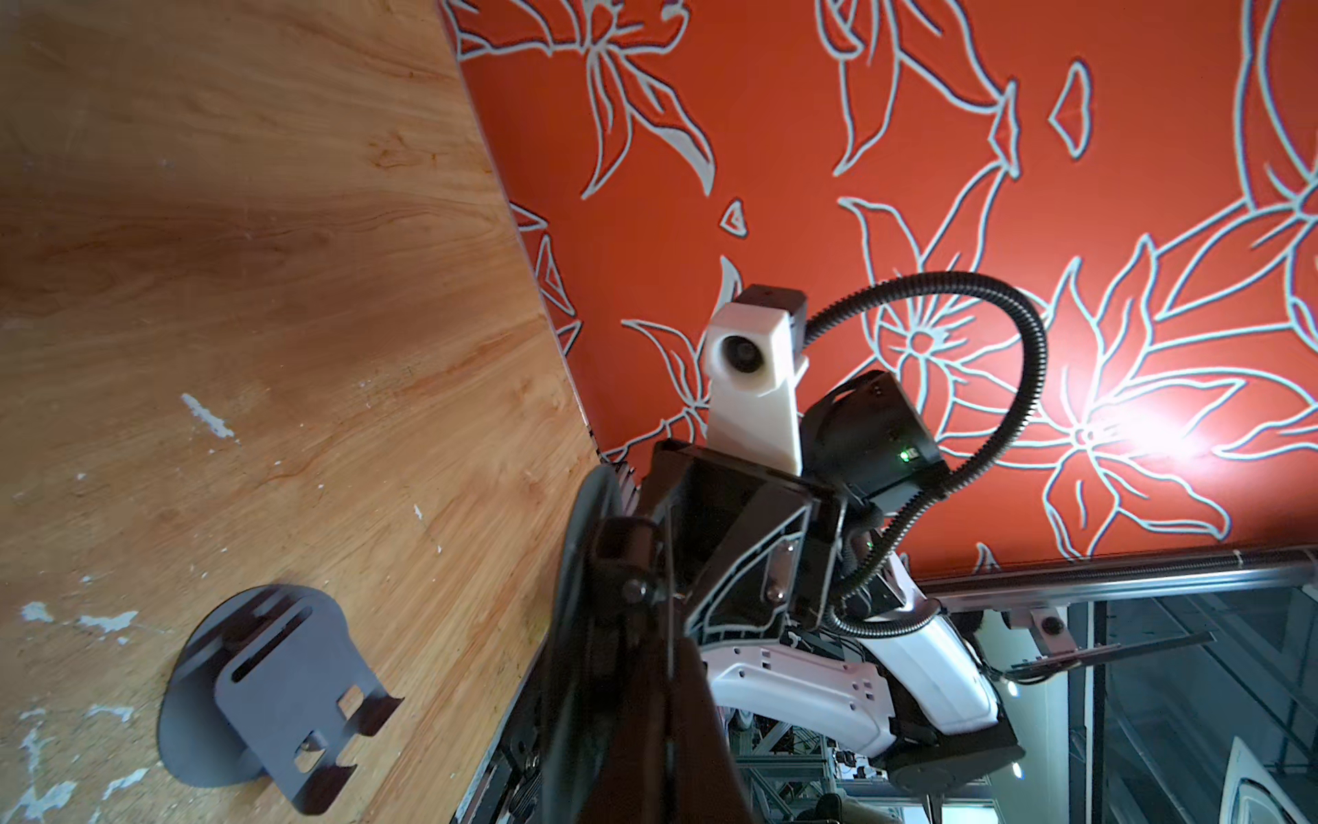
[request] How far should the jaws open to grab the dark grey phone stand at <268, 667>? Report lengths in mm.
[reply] 91
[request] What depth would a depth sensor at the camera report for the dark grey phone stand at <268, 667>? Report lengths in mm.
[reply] 224
